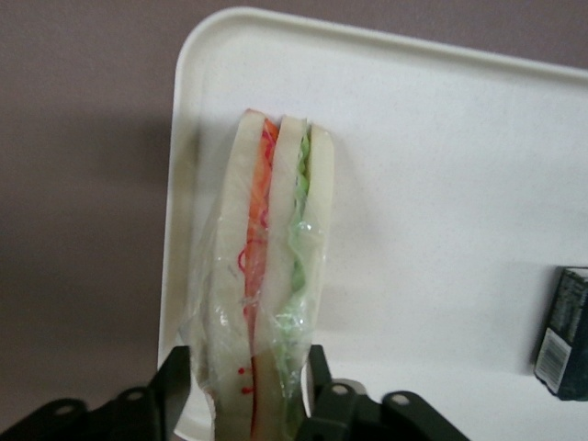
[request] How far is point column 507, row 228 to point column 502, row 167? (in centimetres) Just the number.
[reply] 4
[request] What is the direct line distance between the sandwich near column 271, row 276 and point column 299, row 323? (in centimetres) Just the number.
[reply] 2
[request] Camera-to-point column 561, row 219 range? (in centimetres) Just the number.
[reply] 20
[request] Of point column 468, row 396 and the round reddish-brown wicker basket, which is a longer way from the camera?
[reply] no round reddish-brown wicker basket in this image
